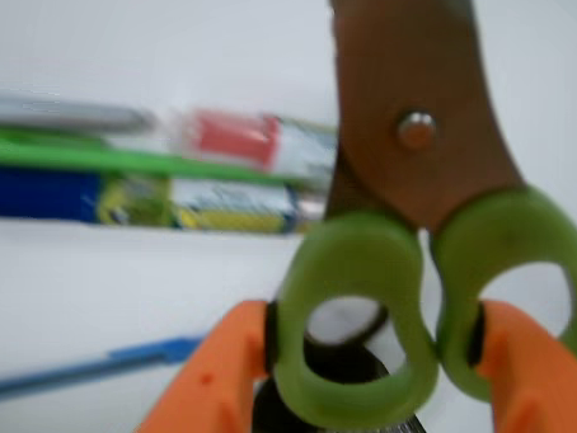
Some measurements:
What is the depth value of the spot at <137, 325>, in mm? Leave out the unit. 198
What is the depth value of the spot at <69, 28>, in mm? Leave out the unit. 129
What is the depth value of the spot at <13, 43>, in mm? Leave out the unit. 127
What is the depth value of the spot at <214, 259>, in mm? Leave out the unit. 192
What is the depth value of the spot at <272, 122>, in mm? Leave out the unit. 153
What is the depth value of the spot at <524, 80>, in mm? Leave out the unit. 198
